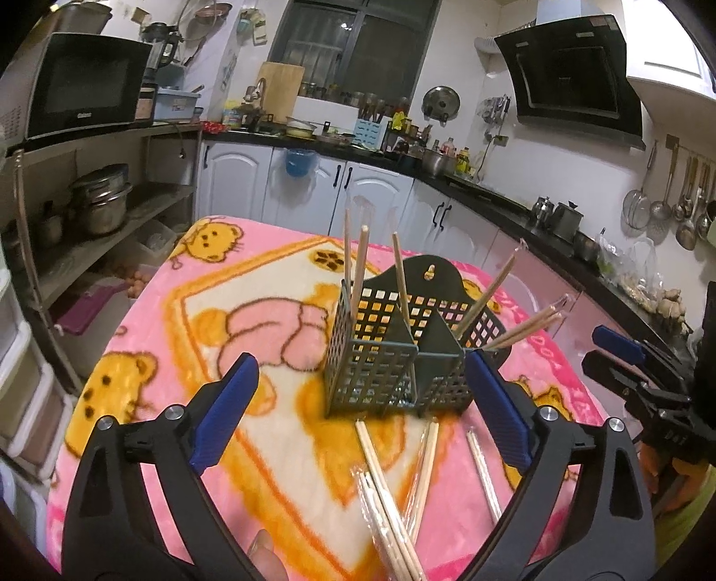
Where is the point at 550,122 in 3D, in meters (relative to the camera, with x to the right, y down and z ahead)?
(1.037, -0.875, 1.020)

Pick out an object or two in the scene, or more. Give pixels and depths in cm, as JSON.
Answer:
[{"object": "dark utensil basket", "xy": [394, 353], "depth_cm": 22.7}, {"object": "pink blanket", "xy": [179, 322], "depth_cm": 30.3}]

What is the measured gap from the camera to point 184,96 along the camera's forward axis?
880 millimetres

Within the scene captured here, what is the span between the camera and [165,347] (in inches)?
10.32

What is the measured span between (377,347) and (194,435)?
172 millimetres

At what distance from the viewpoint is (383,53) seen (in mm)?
1571

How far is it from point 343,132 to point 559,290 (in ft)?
5.732

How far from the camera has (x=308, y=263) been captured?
1.724 ft

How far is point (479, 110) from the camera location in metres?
1.691

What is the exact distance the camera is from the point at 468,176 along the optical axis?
1.627 metres

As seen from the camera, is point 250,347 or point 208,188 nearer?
point 250,347

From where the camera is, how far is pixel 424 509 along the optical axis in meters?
0.185

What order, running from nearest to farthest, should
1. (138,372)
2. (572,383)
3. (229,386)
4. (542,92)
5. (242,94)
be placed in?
(229,386) → (138,372) → (572,383) → (542,92) → (242,94)

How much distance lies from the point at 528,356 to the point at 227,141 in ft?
5.218

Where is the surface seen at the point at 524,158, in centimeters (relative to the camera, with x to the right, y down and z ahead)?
(100.5, -75.7, 131.4)

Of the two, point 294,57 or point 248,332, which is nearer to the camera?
point 248,332

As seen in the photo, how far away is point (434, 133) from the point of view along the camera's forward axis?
1850 millimetres

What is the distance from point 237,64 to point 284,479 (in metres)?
2.252
